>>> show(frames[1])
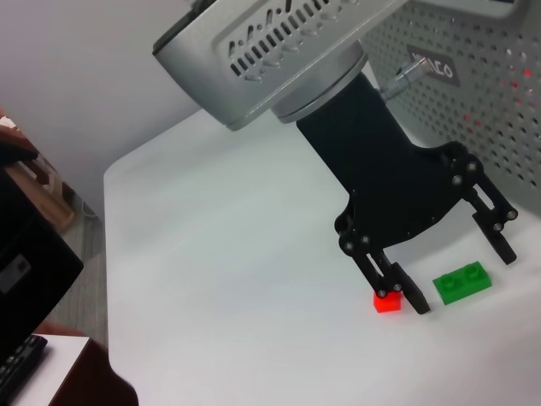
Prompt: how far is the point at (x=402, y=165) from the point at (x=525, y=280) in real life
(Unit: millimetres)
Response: 121

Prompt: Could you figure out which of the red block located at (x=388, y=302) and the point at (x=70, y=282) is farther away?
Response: point at (x=70, y=282)

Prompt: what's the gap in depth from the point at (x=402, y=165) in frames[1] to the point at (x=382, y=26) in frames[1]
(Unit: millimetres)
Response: 123

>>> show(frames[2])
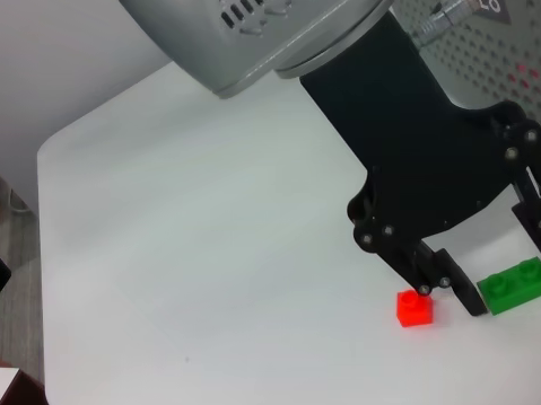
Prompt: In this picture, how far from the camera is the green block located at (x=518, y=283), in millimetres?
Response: 325

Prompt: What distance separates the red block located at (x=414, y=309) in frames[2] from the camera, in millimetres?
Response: 338

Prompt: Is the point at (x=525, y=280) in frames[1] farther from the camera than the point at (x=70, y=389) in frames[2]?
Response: No

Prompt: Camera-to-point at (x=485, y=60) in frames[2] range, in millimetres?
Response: 371

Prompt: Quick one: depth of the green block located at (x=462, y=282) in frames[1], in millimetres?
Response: 324

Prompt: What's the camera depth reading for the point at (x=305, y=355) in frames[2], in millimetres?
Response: 361

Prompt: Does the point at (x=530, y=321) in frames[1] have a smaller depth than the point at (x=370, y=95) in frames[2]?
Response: No

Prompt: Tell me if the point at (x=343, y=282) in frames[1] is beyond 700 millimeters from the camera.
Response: No

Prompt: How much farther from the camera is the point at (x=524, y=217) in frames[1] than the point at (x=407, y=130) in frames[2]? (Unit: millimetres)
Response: 84

